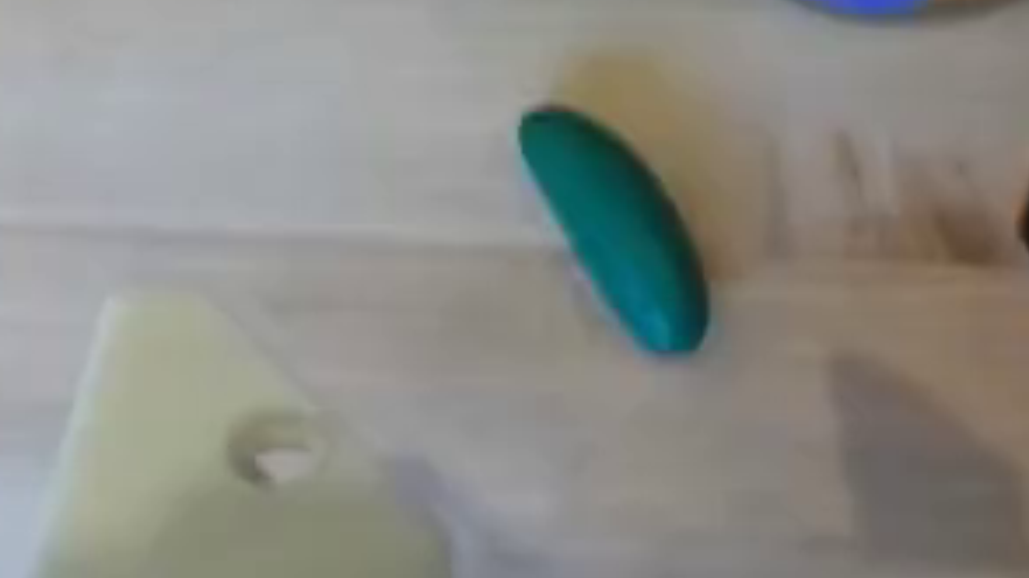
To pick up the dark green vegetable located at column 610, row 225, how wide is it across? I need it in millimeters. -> About 35 millimeters.
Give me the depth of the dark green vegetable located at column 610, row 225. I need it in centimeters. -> About 38.4 centimeters from the camera.
